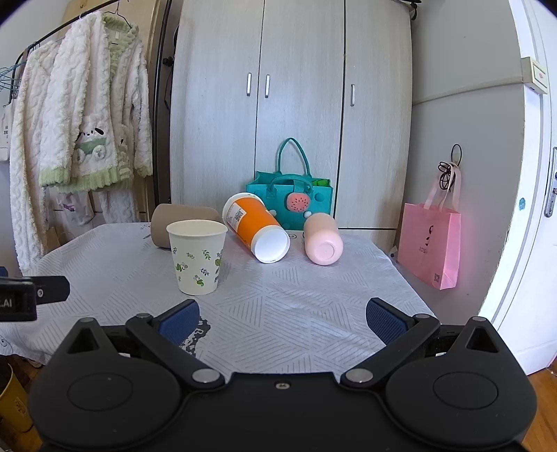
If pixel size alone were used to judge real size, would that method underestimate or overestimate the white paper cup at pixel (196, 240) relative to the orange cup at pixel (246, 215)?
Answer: overestimate
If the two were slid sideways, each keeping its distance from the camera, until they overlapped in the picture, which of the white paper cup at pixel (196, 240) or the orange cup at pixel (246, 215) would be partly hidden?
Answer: the orange cup
